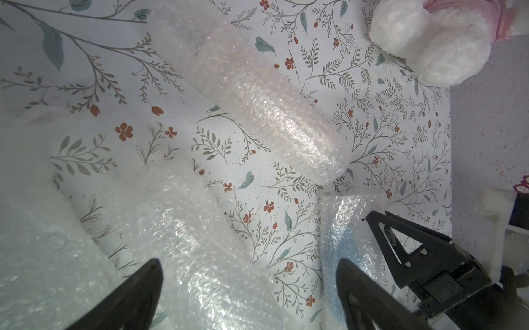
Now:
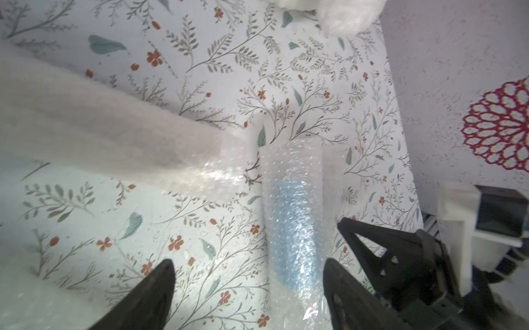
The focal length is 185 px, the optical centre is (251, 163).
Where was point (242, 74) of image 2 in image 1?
[341, 92]
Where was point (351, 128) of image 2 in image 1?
[409, 164]
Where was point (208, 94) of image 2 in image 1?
[316, 100]
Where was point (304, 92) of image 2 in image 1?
[380, 121]
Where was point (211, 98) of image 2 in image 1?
[317, 104]
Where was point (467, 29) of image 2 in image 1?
out of view
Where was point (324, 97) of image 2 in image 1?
[394, 130]
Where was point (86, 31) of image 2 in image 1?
[256, 33]
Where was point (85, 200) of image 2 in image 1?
[225, 151]
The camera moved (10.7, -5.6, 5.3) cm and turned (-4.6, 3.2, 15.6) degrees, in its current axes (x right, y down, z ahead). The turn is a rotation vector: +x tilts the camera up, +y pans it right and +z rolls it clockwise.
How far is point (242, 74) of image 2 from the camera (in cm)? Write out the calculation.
Match in image 1: (341, 92)
Lens distortion: small
Corrected for the turn = (341, 92) rotated by (4.6, -3.2, -15.6) degrees = (307, 55)
Disparity in x = 307 − 242 = 65 px
Pixels from centre = 307 − 251 = 56 px
Depth = (focal length × move right − pixels from centre × move ahead) ÷ disparity = (185 × 10.7 − 56 × 5.3) ÷ 65 = (1979.5 − 296.8) ÷ 65 = 1682.7 ÷ 65 = 25.9 cm
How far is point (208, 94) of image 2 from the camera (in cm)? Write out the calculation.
Match in image 1: (316, 100)
Lens distortion: small
Corrected for the turn = (316, 100) rotated by (4.6, -3.2, -15.6) degrees = (285, 70)
Disparity in x = 285 − 208 = 77 px
Pixels from centre = 285 − 251 = 34 px
Depth = (focal length × move right − pixels from centre × move ahead) ÷ disparity = (185 × 10.7 − 34 × 5.3) ÷ 77 = (1979.5 − 180.2) ÷ 77 = 1799.3 ÷ 77 = 23.4 cm
